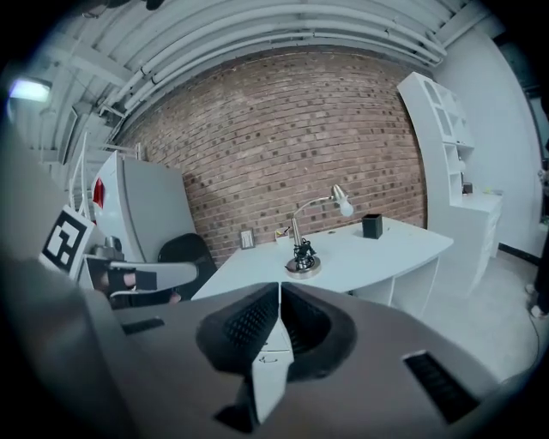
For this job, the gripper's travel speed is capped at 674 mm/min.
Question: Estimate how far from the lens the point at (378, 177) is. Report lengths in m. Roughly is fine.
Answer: 0.85

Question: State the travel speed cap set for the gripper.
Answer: 674 mm/min

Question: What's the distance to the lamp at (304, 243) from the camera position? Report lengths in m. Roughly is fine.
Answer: 0.49

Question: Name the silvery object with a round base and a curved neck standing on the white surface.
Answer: It is a desk lamp.

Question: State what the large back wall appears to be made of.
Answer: Brick

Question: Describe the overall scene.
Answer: A wide fisheye view shows an indoor room with a long white desk, shelving on the right and exposed pipes along the ceiling. A few small items sit on the desk, and part of the gripper fills the bottom of the view.

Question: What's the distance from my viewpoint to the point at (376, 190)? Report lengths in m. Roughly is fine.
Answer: 0.87

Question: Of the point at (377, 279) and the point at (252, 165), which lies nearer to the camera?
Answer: point at (377, 279)

